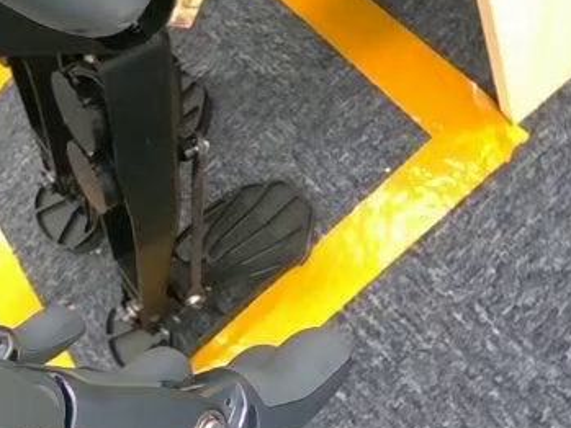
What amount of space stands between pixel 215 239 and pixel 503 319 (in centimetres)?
26.6

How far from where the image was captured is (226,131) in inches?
30.58

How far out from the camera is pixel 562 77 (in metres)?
0.67

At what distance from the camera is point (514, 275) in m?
0.64

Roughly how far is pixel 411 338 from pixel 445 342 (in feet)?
0.09

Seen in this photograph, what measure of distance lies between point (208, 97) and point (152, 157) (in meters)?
0.34

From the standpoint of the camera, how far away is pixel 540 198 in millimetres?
652

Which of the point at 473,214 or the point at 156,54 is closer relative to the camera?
the point at 156,54

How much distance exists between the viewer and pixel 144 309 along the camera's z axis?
2.053ft

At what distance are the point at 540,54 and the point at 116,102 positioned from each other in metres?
0.36

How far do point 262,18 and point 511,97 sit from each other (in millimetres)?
309

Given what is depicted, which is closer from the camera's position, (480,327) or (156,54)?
(156,54)

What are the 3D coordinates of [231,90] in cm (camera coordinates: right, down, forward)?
(-6.3, -13.9, 79.3)

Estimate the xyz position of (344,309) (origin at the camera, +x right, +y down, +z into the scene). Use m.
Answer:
(0.050, 0.087, 0.672)

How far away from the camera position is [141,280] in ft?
1.88

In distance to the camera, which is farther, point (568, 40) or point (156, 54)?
point (568, 40)

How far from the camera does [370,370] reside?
64.6cm

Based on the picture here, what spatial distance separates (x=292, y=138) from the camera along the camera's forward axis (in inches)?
29.44

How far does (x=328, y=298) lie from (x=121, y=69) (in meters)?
0.35

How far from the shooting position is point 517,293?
63.1cm

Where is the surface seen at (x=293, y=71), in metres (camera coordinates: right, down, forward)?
(0.006, -0.156, 0.776)
